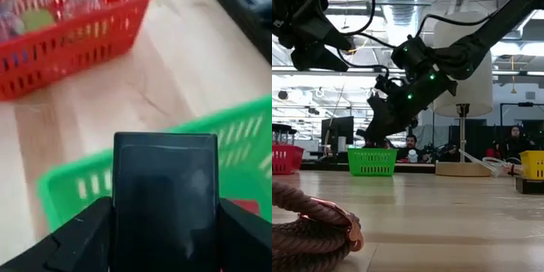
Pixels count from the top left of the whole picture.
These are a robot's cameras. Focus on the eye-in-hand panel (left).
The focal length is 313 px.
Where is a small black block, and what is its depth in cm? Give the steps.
Location: (164, 190)
Endpoints: (113, 230), (216, 230)
Apparent size = 216 − 113 = 103 px
Real size ≈ 3.2 cm
Depth = focal length × real size / apparent size = 313 × 3.2 / 103 = 9.7 cm
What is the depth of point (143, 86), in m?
0.26
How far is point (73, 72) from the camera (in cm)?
26.1
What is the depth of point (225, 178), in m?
0.21
